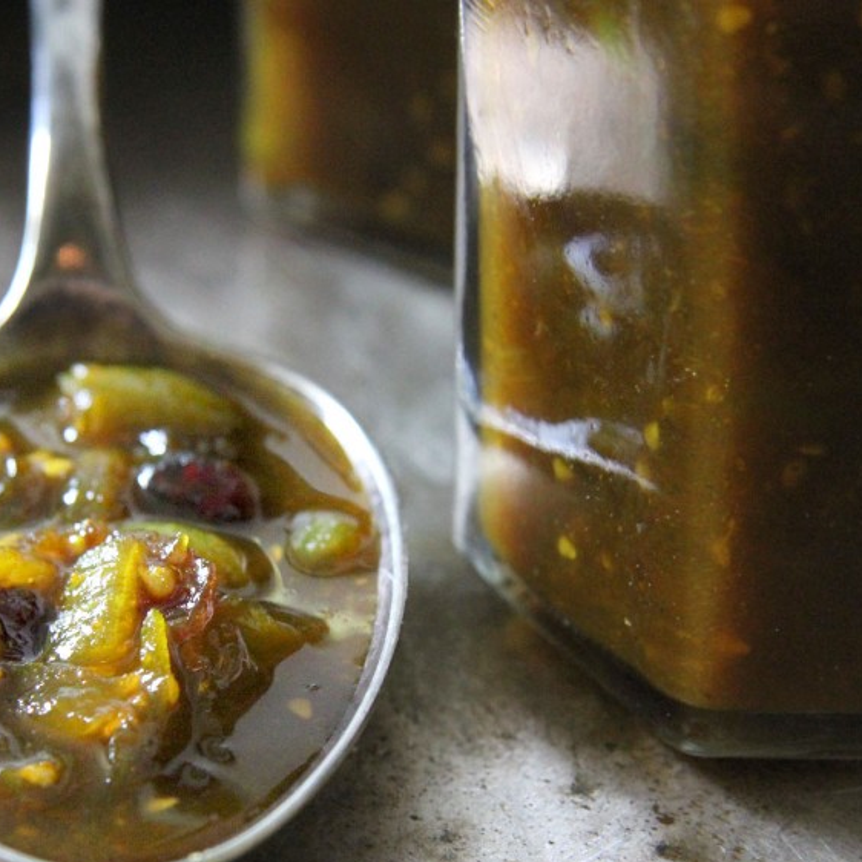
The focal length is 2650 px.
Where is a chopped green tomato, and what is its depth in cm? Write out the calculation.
Position in the image: (138, 404)
Edge pixels: (62, 398), (241, 411)
Apparent size = sqrt((241 - 62)^2 + (411 - 398)^2) = 179 px
Actual size: about 1.4 cm
Depth = focal length * actual size / apparent size = 2650 * 1.4 / 179 = 20.7 cm
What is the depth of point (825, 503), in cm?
17.6
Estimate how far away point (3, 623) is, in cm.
18.4
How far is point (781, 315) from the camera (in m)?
0.171
